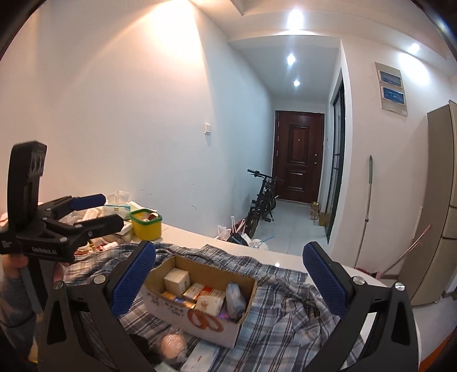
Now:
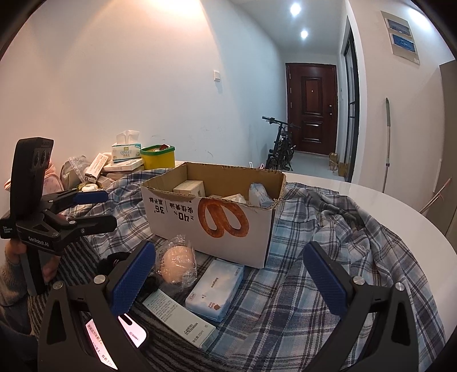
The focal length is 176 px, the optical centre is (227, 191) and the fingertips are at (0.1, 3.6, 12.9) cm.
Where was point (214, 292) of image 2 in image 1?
[199, 364]
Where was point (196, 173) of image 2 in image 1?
[182, 264]
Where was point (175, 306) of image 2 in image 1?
[173, 371]
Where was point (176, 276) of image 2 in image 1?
[173, 355]
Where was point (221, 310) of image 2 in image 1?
out of view
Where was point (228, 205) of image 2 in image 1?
[209, 316]
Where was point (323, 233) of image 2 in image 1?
[282, 325]
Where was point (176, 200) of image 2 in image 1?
[170, 302]
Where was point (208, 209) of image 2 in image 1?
[194, 314]
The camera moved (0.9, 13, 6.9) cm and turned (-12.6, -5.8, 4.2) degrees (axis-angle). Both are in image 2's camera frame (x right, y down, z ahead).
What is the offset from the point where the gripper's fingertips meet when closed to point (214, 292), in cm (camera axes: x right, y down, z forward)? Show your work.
Match in image 1: (199, 364)
Lens distortion: too large to triangulate
Depth ≈ 17.0 cm
Right of the camera ≈ -1.4 cm
Down from the camera ≈ 11.0 cm
Offset = (right, down, depth) - fingertips = (-1.4, 11.0, 17.0) - (0.1, 3.6, 12.9) = (-1.5, 7.4, 4.1) cm
If I closed now, would that point be between the fingertips? no
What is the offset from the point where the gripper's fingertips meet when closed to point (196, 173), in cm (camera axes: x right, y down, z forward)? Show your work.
Match in image 1: (182, 264)
Lens distortion: too large to triangulate
Depth ≈ 36.1 cm
Right of the camera ≈ -6.6 cm
Down from the camera ≈ -3.7 cm
Offset = (right, down, depth) - fingertips = (-6.6, -3.7, 36.1) - (0.1, 3.6, 12.9) = (-6.7, -7.3, 23.2) cm
If I closed now, would that point be between the fingertips? no
